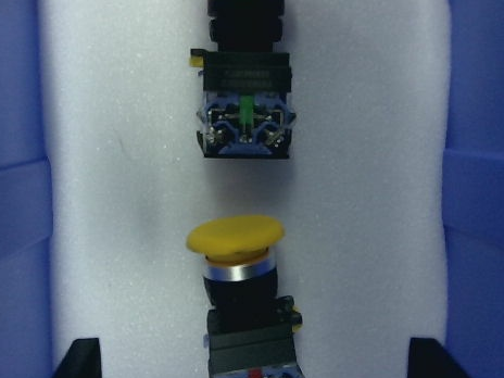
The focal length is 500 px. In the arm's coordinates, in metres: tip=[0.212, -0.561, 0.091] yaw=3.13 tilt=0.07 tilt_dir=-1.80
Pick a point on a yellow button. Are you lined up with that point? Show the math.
Yellow button: at (230, 240)
Where the gripper would land: (252, 314)
Offset right in the image ≈ -0.007 m
Offset up in the image ≈ 0.028 m
Image right, in the arm's axes = (cos(yaw), sin(yaw)) = (cos(3.13), sin(3.13)) = (-1.000, 0.012)
Image up, in the arm's axes = (-sin(yaw), cos(yaw)) = (-0.012, -1.000)
Move = offset right × image right + offset up × image up = -0.007 × (-1.000, 0.012) + 0.028 × (-0.012, -1.000) = (0.007, -0.028) m
Goal = tip + move = (0.212, -0.561) + (0.007, -0.028) = (0.219, -0.589) m
Distance to move = √(0.007² + (-0.028)²) = 0.029 m
Lined up (within 0.02 m)? 0.029 ≥ 0.02, so no
